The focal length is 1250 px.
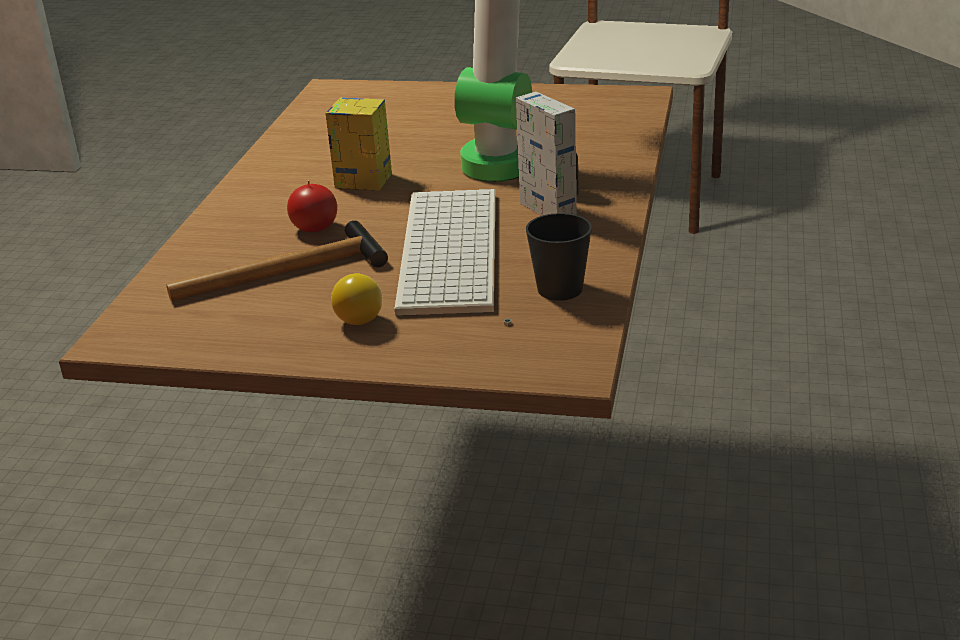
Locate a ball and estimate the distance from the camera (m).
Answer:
(356, 299), 1.582 m

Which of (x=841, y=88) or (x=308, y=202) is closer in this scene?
(x=308, y=202)

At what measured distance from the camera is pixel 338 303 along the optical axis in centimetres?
159.0

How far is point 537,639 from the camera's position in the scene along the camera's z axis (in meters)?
2.171

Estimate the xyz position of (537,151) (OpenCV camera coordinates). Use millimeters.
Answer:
(84, -247, 1824)

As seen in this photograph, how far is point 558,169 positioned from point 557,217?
15.8 cm

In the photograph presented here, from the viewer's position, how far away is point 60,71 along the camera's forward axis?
4960 mm

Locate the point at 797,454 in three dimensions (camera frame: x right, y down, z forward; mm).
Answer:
(658, 279, 2582)

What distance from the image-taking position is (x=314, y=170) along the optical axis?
2065mm

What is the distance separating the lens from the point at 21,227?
3.729m

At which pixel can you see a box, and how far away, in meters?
(546,154), 1.807 meters

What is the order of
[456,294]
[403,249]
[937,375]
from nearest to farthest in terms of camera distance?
[456,294] → [403,249] → [937,375]

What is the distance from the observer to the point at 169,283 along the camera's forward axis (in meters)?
1.697

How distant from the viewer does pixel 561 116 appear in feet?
5.790

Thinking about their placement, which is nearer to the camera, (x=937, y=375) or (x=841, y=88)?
(x=937, y=375)

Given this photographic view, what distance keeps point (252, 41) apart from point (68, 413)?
8.793 feet

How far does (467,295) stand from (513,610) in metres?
0.815

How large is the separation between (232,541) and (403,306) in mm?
1002

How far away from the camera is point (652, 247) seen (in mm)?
3404
